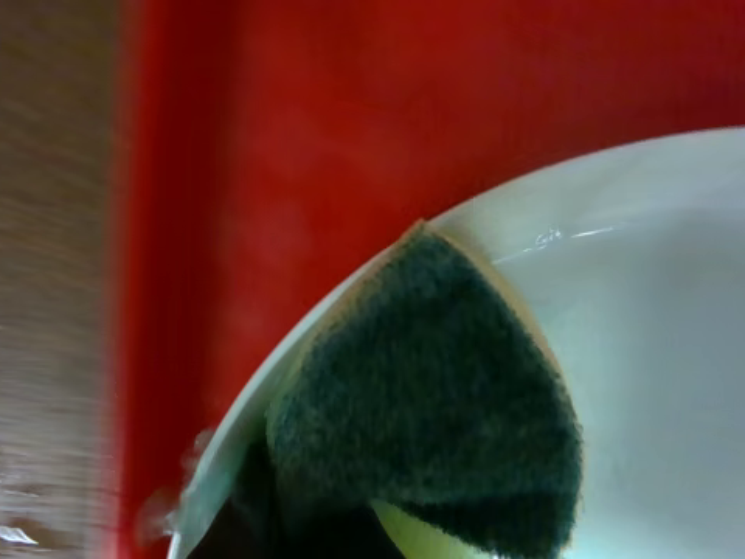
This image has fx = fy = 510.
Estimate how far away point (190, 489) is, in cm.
11.1
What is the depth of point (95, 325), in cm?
11.2
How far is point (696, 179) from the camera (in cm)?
9.2
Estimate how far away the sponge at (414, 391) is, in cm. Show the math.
Real span ~ 5.6 cm
Opposite edges: (280, 391), (565, 391)
Span in the image = 565 - 280 = 285 px
Depth = focal length * real span / span in the image = 510 * 5.6 / 285 = 10.0 cm
